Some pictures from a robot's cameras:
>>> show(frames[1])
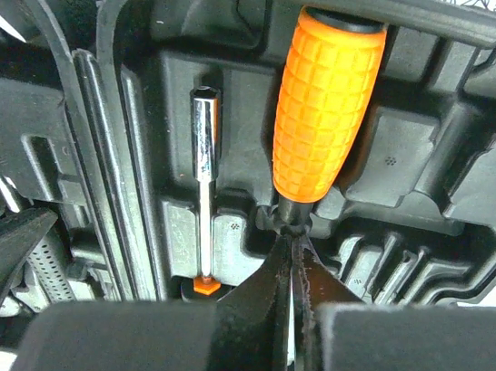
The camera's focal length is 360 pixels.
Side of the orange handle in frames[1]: right.
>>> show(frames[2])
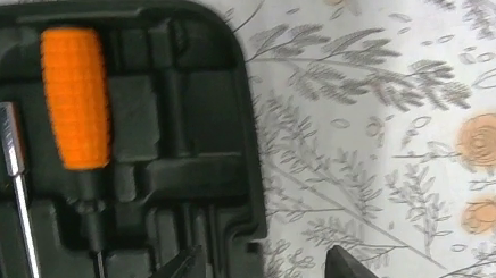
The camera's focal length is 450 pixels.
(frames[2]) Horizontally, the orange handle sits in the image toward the left.
